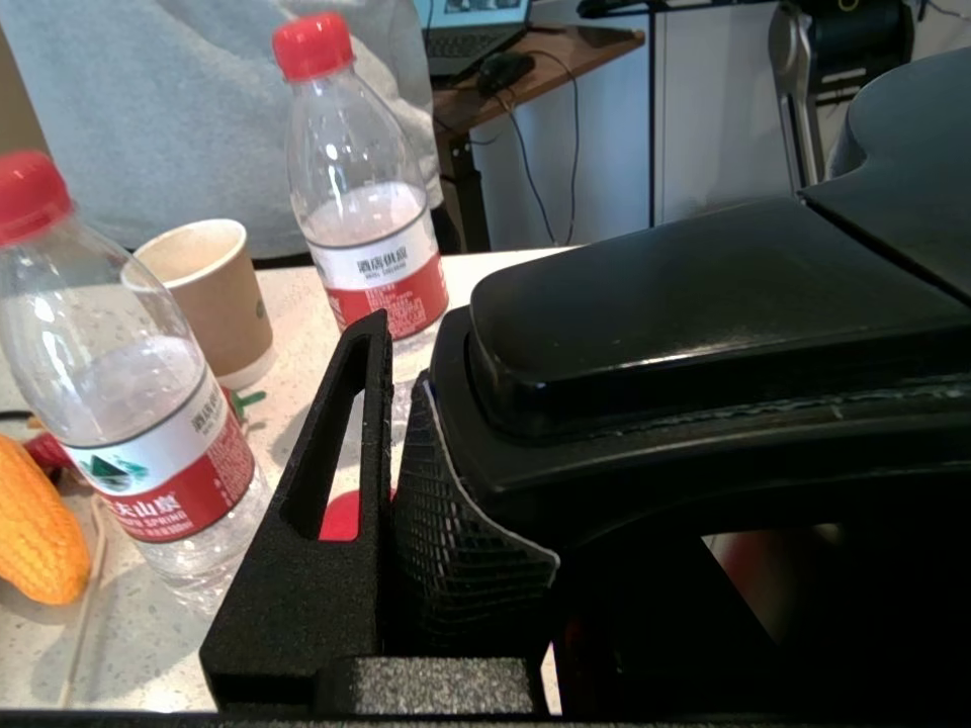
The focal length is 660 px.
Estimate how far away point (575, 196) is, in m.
1.63
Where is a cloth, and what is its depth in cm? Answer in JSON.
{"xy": [152, 77], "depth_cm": 53.0}
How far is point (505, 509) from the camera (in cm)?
6.4
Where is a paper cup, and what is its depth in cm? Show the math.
Pixel: (197, 261)
Edges: (180, 227), (271, 364)
Size in the image = √((271 − 180)² + (364 − 227)²) = 164 px
True size ≈ 10.9 cm
Distance = focal length × true size ÷ size in the image = 660 × 10.9 ÷ 164 = 43.9 cm
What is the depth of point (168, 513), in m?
0.26
